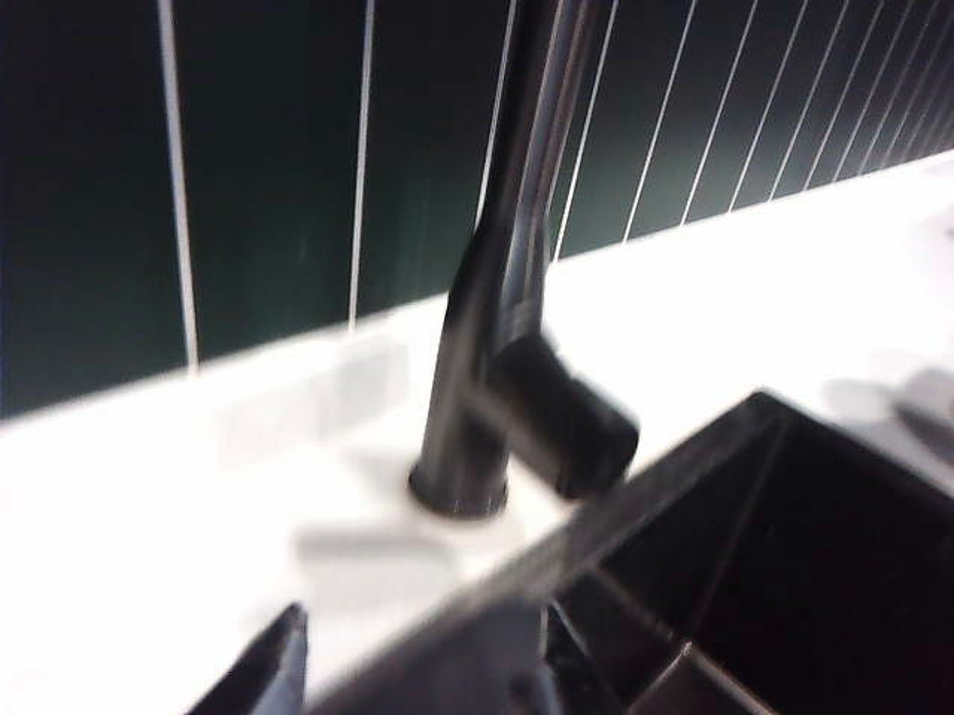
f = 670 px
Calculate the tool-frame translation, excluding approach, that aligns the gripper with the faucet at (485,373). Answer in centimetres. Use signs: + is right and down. [0.6, 5.4]
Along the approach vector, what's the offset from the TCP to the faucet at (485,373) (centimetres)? 16.5
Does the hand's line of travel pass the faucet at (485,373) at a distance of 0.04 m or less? Nope
